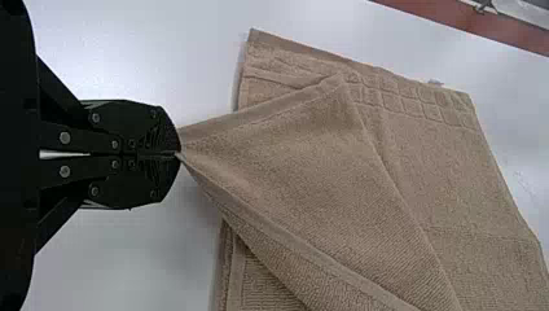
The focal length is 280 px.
Q: depth from camera for the point at (473, 66)
[inches] Roughly is fine. Tell me briefly.
A: Roughly 18 inches from the viewpoint.
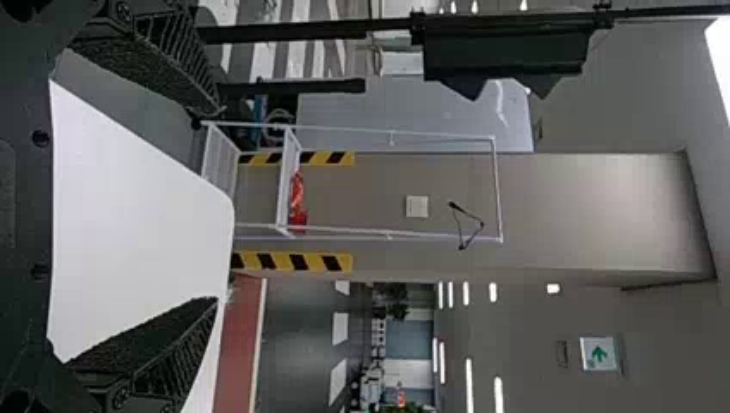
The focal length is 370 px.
Q: depth from camera for the point at (346, 250)
[inches] Roughly is fine. Tell me briefly.
A: Roughly 84 inches from the viewpoint.
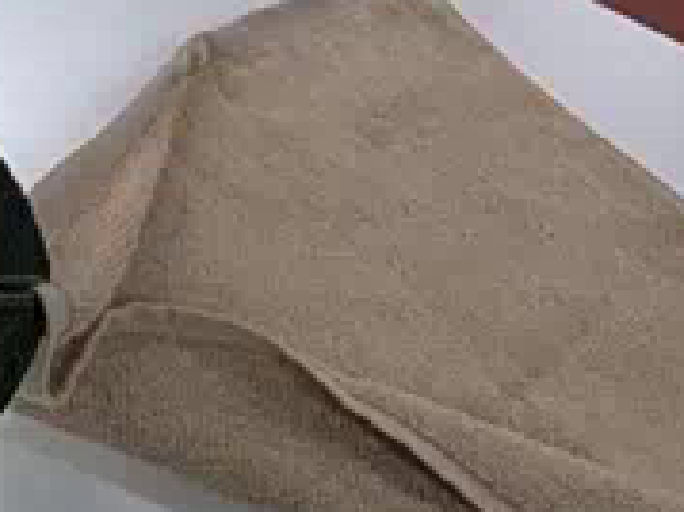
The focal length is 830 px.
Q: depth from camera for the point at (357, 242)
[inches] Roughly is fine. Tell me briefly.
A: Roughly 13 inches from the viewpoint.
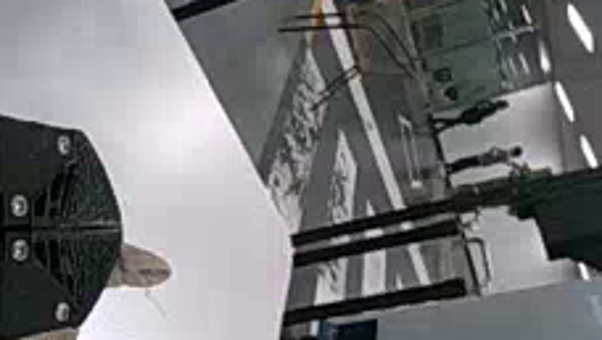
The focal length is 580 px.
Q: depth from camera for the point at (59, 30)
[inches] Roughly is fine. Tell me briefly.
A: Roughly 16 inches from the viewpoint.
